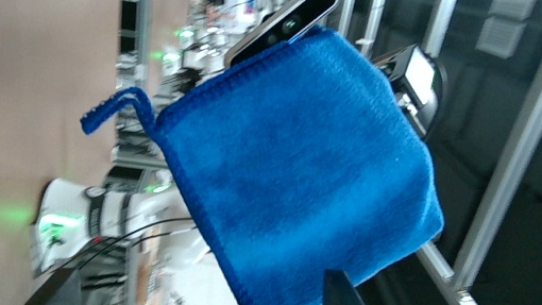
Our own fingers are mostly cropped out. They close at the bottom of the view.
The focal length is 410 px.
[request] tcp to the towel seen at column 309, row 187 along the approach axis, how far
(in cm)
[reply] About 2.3 centimetres
[request] Side offset from my fingertips to the towel in cm?
[reply] Right 4.7 centimetres
[request] Tell me the up/down offset of the towel relative to the end effector's line of sight in the wrist image. (in cm)
[reply] Up 3.8 centimetres
